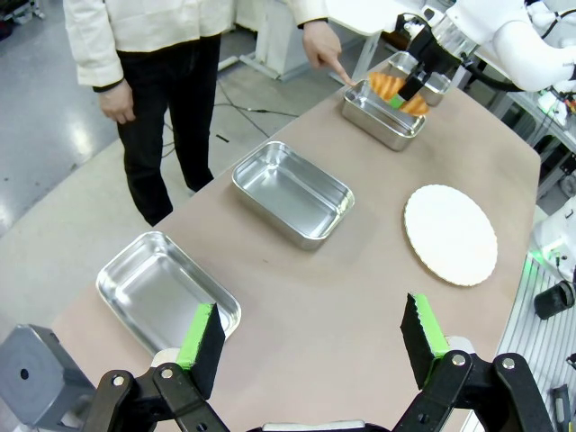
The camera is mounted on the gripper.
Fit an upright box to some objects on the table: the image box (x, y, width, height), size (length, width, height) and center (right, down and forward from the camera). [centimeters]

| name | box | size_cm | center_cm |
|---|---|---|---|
| rectangular metal tray | [96, 231, 145, 123] | [18.7, 13.1, 4.7] | [-16.7, 11.9, 41.8] |
| rectangular metal tray | [232, 141, 123, 108] | [18.4, 13.7, 5.4] | [0.1, -3.4, 54.1] |

